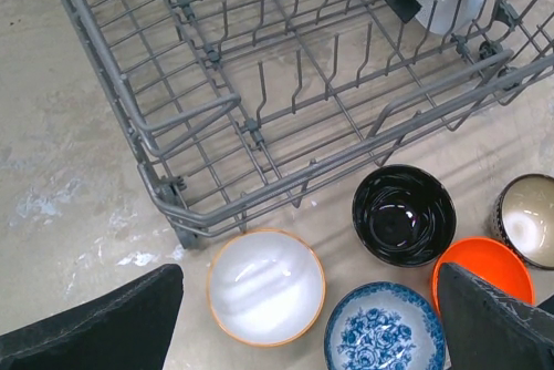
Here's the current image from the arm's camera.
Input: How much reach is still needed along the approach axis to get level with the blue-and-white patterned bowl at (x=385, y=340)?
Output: The approach depth from the fingertips to the blue-and-white patterned bowl at (x=385, y=340) is about 4.5 inches.
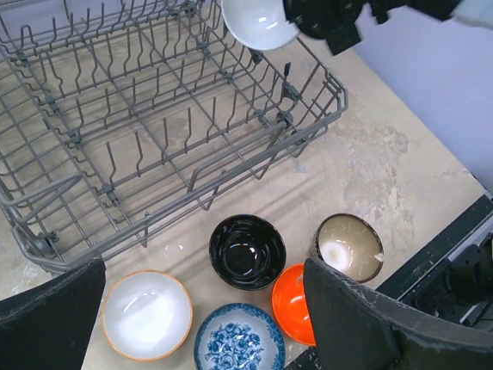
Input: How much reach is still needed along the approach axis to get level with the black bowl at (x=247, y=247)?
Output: The approach depth from the fingertips to the black bowl at (x=247, y=247) is about 9.0 inches.
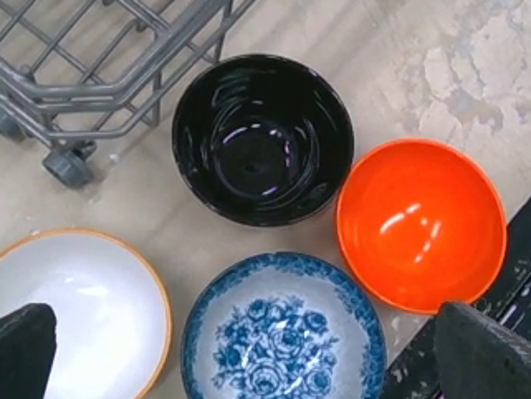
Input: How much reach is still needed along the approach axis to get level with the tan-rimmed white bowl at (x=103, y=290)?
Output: The approach depth from the fingertips to the tan-rimmed white bowl at (x=103, y=290) is about 5.8 inches.
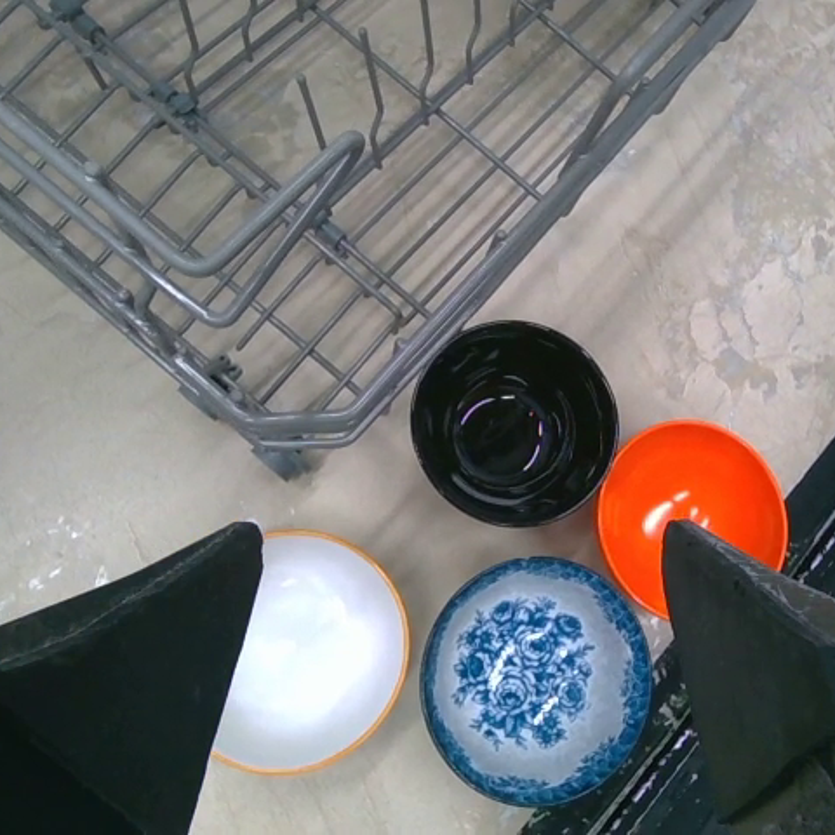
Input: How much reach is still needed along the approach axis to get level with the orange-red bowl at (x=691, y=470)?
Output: The approach depth from the fingertips to the orange-red bowl at (x=691, y=470) is about 6.5 inches.
